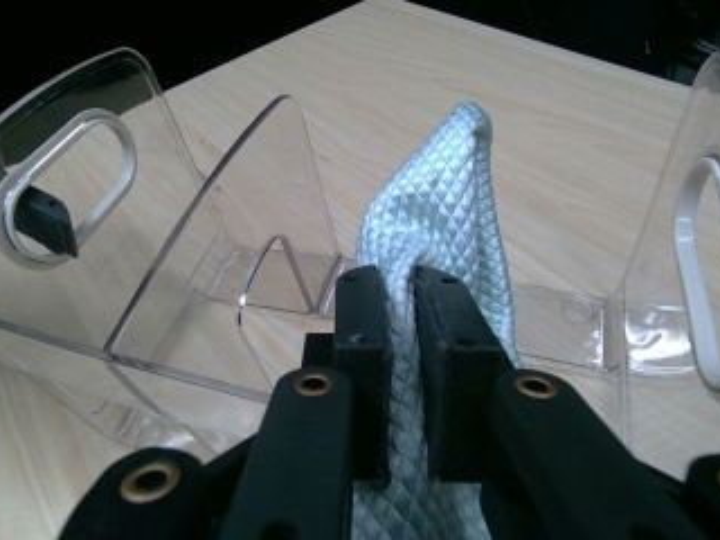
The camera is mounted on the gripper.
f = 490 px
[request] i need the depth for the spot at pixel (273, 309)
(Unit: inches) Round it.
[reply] I'd estimate 12 inches.
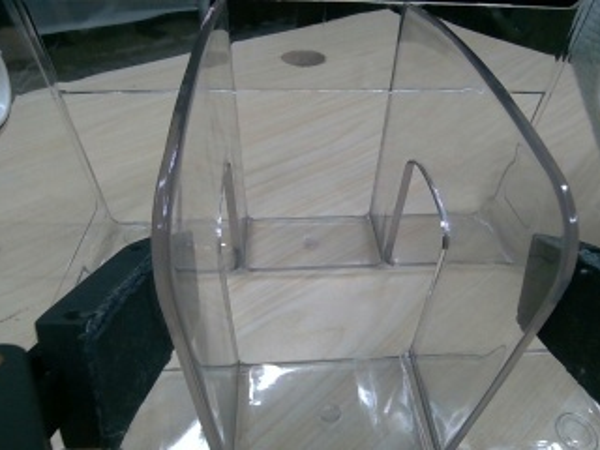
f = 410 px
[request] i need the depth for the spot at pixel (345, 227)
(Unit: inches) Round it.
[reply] I'd estimate 10 inches.
